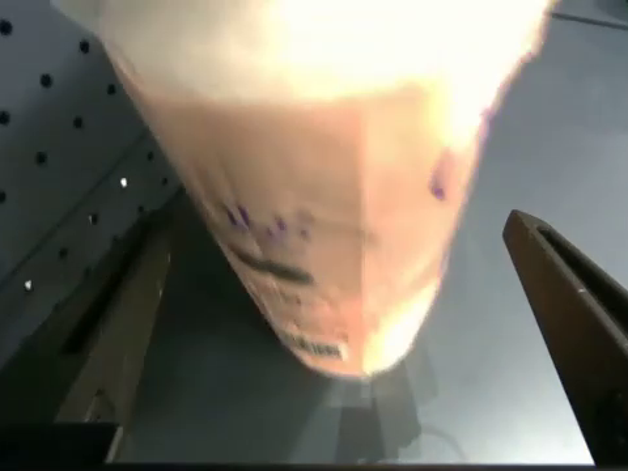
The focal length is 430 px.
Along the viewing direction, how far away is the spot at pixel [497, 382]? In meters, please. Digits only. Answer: 0.200
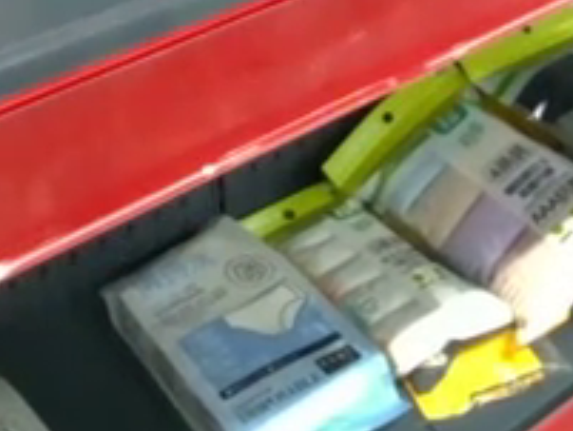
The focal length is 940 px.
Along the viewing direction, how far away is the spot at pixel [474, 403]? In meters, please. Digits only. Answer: 0.661
